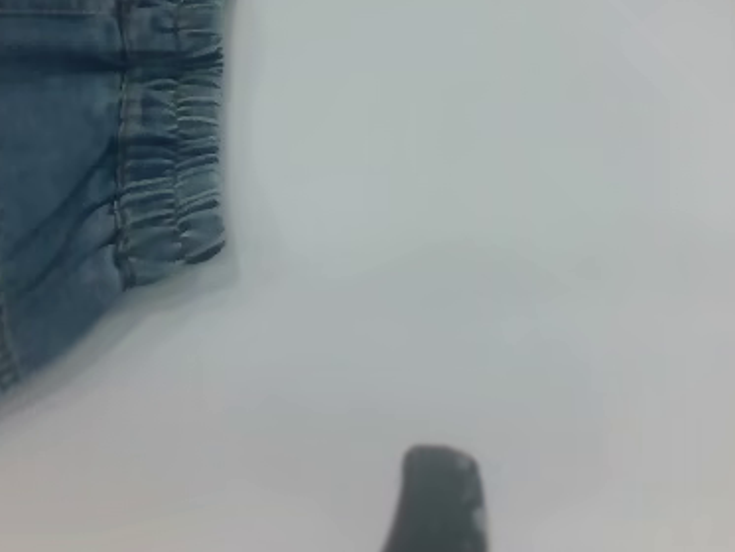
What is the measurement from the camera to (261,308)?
1.544 feet

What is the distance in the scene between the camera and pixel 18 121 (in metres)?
0.489

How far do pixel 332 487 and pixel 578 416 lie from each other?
3.75 inches

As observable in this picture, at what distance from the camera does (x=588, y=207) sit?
498 mm

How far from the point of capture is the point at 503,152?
511 mm

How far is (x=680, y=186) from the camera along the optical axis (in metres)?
0.505

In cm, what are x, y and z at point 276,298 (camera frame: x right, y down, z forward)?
(-3.6, 0.9, 47.3)

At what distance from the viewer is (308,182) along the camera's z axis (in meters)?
0.501

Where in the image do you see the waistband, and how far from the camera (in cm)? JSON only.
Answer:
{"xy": [178, 81], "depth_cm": 50.8}

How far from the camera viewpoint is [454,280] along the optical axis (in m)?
0.479

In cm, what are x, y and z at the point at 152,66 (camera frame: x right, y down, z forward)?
(-9.2, -9.0, 51.0)

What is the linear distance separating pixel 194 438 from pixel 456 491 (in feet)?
1.112

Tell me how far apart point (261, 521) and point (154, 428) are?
0.053m

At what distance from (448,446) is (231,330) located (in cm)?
9.5

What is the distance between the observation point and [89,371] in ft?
1.496
